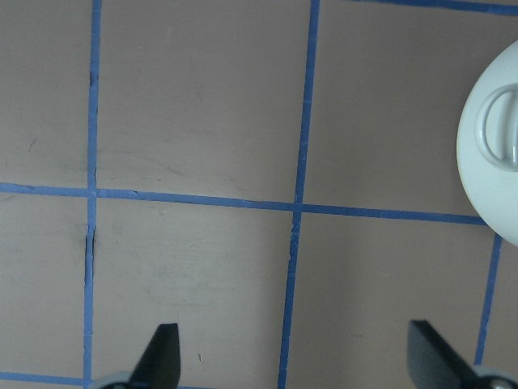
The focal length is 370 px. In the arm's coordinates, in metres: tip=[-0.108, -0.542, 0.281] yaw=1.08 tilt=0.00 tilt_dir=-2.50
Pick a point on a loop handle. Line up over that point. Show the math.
Loop handle: pixel (498, 142)
Spot straight below the gripper: (272, 219)
Error right in the picture ≈ 0.191 m
Error up in the picture ≈ 0.085 m
Picture right, in the arm's axes = (cos(yaw), sin(yaw)) = (cos(1.08), sin(1.08)) = (0.471, 0.882)
Picture up, in the arm's axes = (-sin(yaw), cos(yaw)) = (-0.882, 0.471)
Move = error right × picture right + error up × picture up = 0.191 × (0.471, 0.882) + 0.085 × (-0.882, 0.471) = (0.015, 0.208) m
New position = tip + move = (-0.108, -0.542) + (0.015, 0.208) = (-0.093, -0.334) m
Distance to move = √(0.015² + 0.208²) = 0.209 m
Lined up before the move (within 0.02 m)? 0.209 ≥ 0.02, so no
